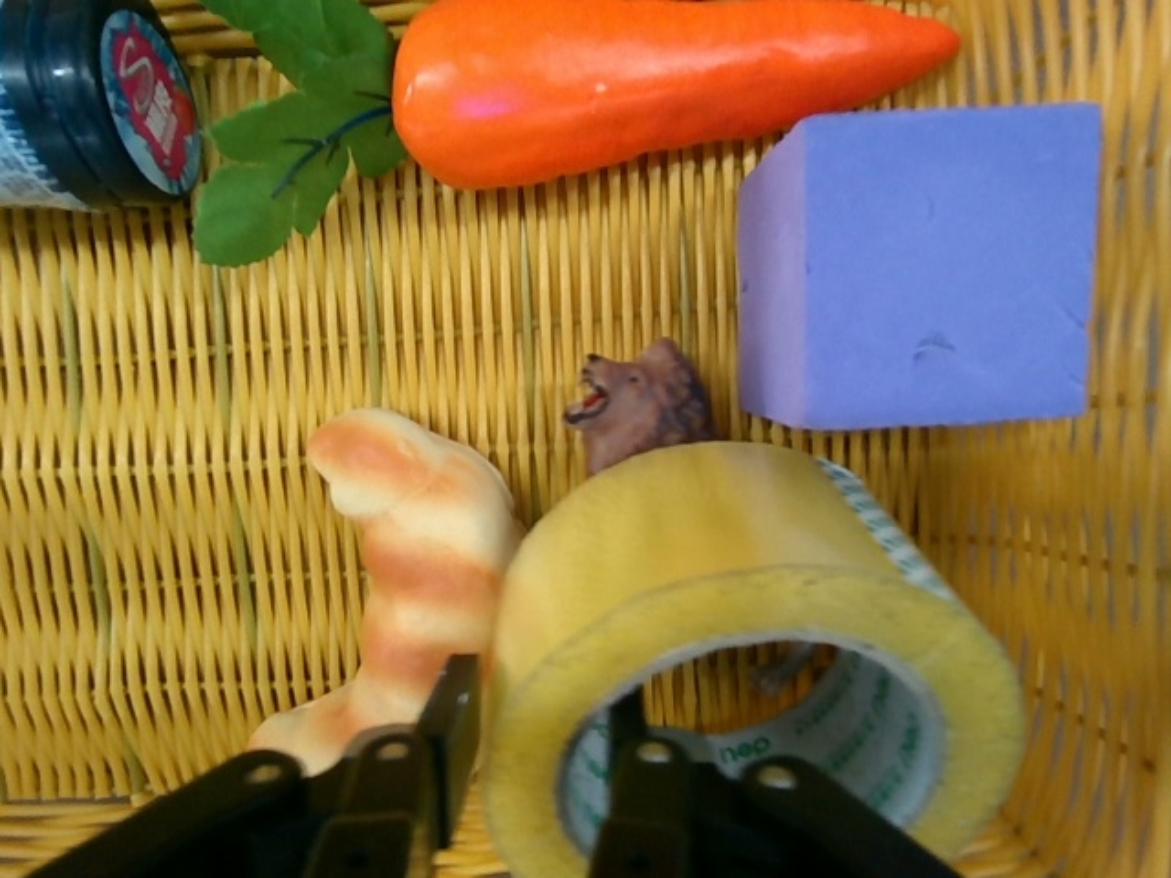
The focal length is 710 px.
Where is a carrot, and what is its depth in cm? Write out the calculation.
Location: (518, 92)
Edge pixels: (392, 94), (884, 94)
Apparent size = 884 - 392 = 492 px
Actual size ≈ 12.3 cm
Distance from the camera = focal length × actual size / apparent size = 710 × 12.3 / 492 = 17.8 cm
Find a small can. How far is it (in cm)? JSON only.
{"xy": [99, 123], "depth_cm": 15.6}
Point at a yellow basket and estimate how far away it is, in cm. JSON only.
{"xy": [180, 571], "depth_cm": 21.5}
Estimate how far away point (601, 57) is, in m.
0.16
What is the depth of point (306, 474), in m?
0.21
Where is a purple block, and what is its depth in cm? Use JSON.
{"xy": [917, 242], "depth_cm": 13.9}
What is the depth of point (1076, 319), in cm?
14.0
